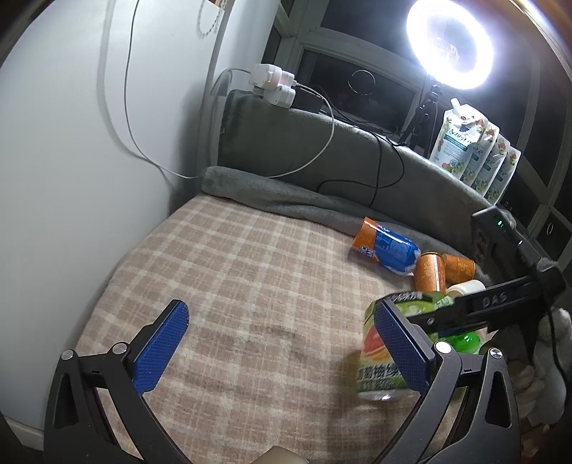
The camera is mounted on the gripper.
Input: Work out how far the white cup at column 464, row 287 is from the camera's viewpoint. In m, please. Just the number.
Output: 0.279
Input: Estimate depth: the grey blanket at column 286, row 200. In m, please. Just the number.
Output: 0.412
Input: Work out whether the point at column 187, row 133 or the plaid cushion at column 250, row 278 is the more distant one.
Output: point at column 187, row 133
Input: In this picture, how far from the camera is the point at column 162, row 228? In m, please. Just the number.
Output: 0.313
